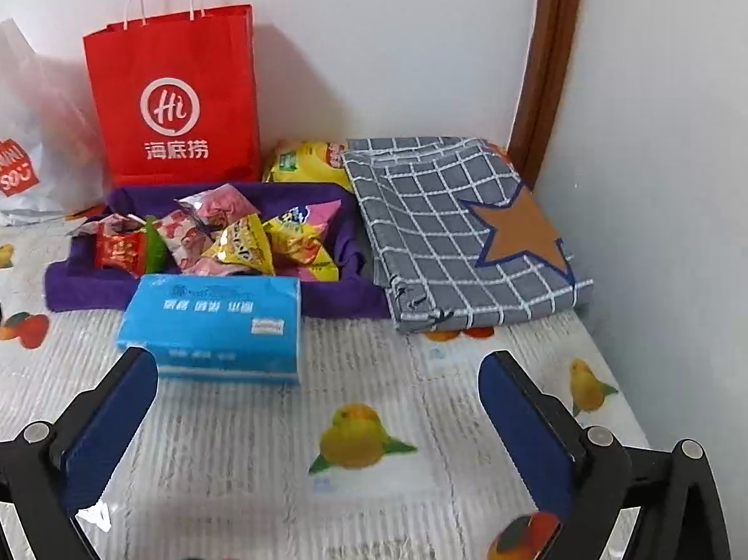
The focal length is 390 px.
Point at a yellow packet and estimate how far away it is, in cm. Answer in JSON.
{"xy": [243, 244], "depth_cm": 37.8}
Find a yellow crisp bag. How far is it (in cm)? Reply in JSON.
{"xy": [295, 159], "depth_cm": 56.0}
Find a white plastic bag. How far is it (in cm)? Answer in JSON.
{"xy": [28, 145], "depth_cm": 41.7}
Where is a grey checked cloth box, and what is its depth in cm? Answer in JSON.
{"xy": [423, 191], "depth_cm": 52.4}
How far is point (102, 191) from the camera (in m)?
0.535
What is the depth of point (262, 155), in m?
0.625
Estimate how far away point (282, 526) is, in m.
0.215
